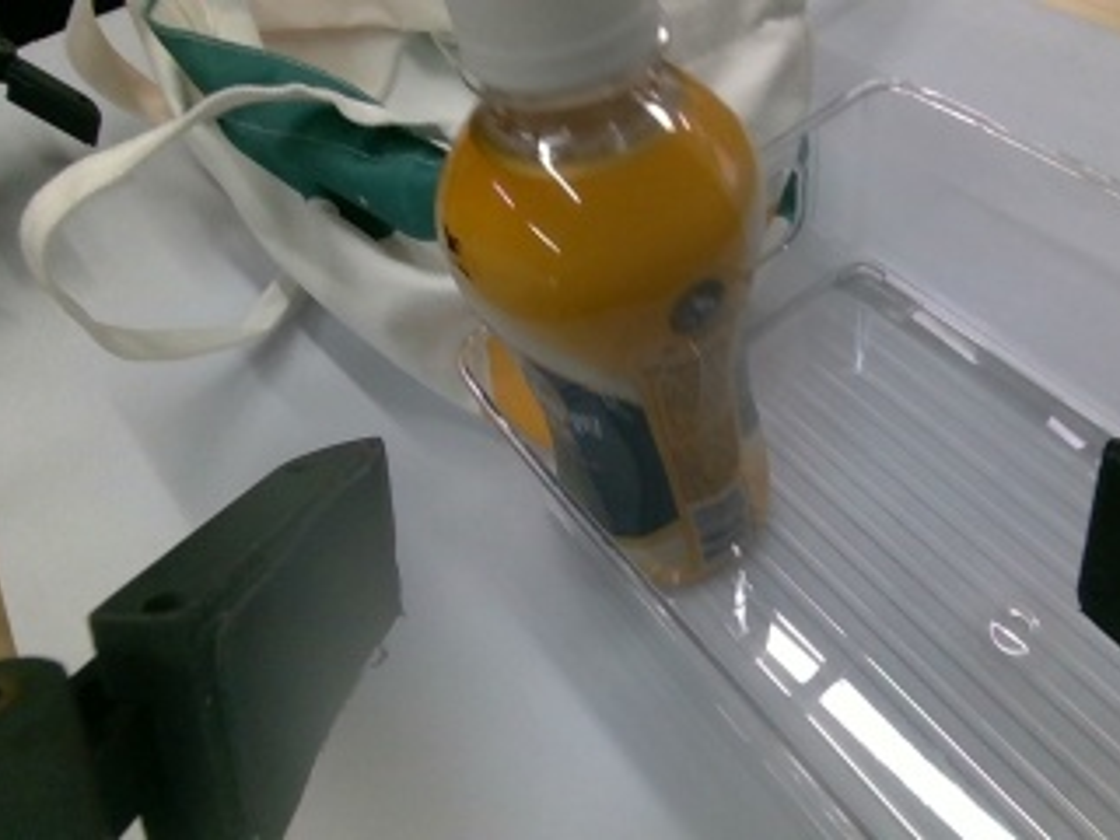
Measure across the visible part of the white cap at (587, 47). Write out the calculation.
Physical size: about 2.7 cm
Opposite edges: (460, 47), (656, 47)
Size in the image = 656 - 460 = 196 px
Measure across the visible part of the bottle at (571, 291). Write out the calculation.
Physical size: about 5.0 cm
Opposite edges: (464, 293), (748, 289)
Size in the image = sqrt((748 - 464)^2 + (293 - 289)^2) = 284 px
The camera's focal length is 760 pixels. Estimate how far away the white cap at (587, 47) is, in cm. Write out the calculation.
Depth = focal length * physical size / size in the image = 760 * 2.7 / 196 = 10.5 cm
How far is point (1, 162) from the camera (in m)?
0.395
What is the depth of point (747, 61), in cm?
21.7
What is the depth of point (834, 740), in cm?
19.6
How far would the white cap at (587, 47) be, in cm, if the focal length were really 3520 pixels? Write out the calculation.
Depth = focal length * physical size / size in the image = 3520 * 2.7 / 196 = 48.5 cm
